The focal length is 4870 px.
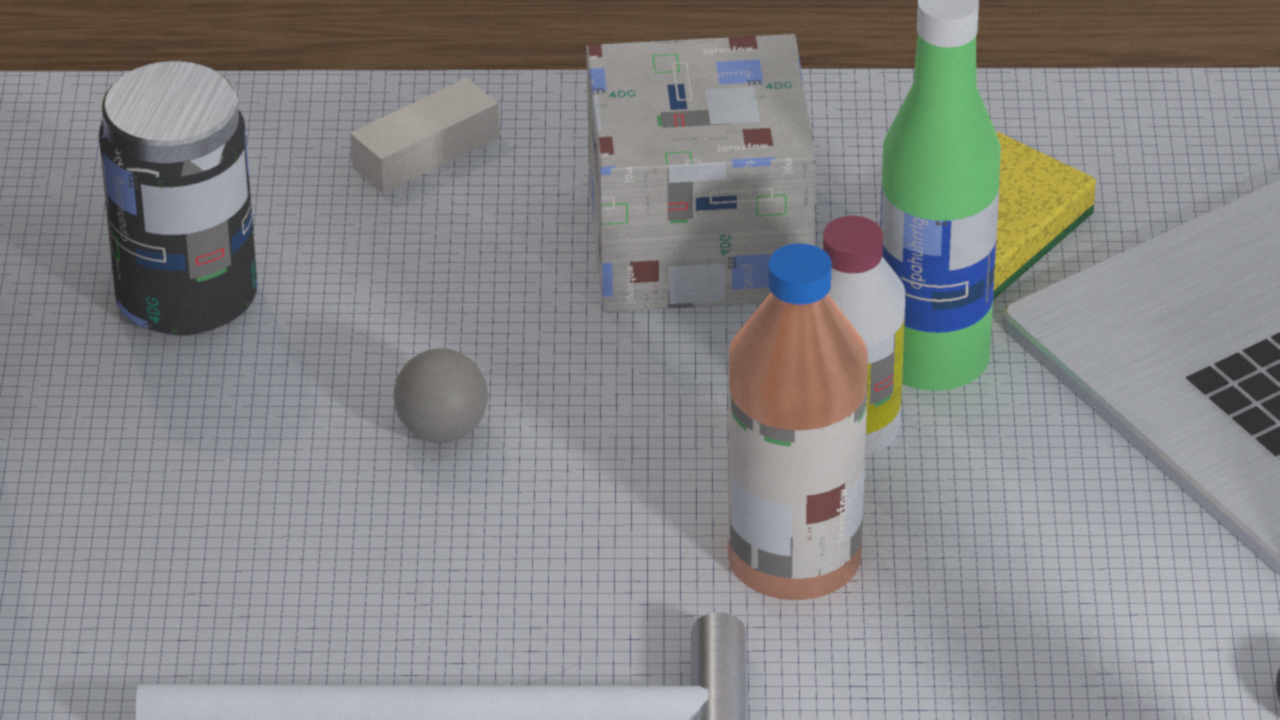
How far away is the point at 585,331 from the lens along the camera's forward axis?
2579 mm

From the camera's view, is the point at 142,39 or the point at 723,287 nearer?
the point at 723,287

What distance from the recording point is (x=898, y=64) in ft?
13.496

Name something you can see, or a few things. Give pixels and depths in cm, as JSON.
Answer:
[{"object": "ball", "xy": [440, 395], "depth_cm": 248.0}, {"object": "bottle", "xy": [796, 435], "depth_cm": 235.1}]

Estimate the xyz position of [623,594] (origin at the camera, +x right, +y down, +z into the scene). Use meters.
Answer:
(-0.008, 0.117, 2.428)

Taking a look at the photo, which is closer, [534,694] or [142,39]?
[534,694]

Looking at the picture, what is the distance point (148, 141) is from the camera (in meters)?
2.491

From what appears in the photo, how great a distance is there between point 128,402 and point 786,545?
37.3 centimetres

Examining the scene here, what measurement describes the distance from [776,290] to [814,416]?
6.7cm

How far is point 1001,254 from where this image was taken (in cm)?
258.5

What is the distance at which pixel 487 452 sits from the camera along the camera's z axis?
250.8 centimetres

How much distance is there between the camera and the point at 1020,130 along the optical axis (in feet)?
8.872

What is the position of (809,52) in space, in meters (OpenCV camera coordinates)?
(0.144, -0.261, 4.127)

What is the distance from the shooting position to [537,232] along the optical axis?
2.641 m

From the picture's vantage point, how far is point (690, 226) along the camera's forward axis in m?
2.555

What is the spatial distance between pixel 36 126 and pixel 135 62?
1.418 meters

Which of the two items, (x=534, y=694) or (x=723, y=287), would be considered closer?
(x=534, y=694)

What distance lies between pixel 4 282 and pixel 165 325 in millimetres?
104
